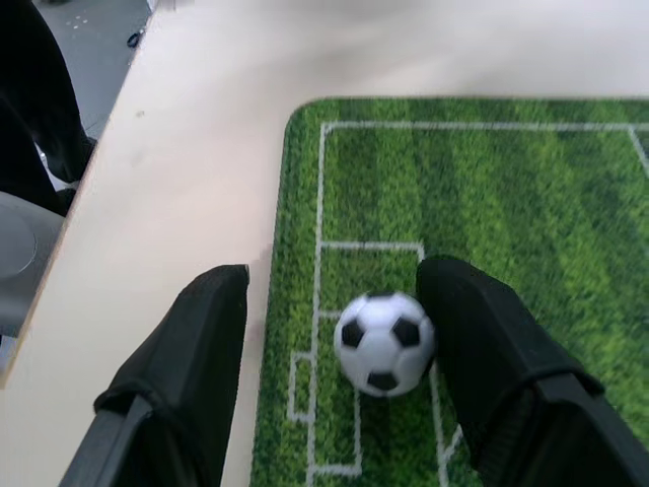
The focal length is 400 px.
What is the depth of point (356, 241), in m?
0.12
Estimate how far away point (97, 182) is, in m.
0.14
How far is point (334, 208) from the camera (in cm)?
12.1
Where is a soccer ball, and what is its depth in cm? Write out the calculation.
Location: (383, 335)
Edges: (384, 293), (384, 396)
Size in the image = 396 - 293 = 103 px
Real size ~ 2.2 cm
Distance = focal length * real size / size in the image = 400 * 2.2 / 103 = 8.5 cm
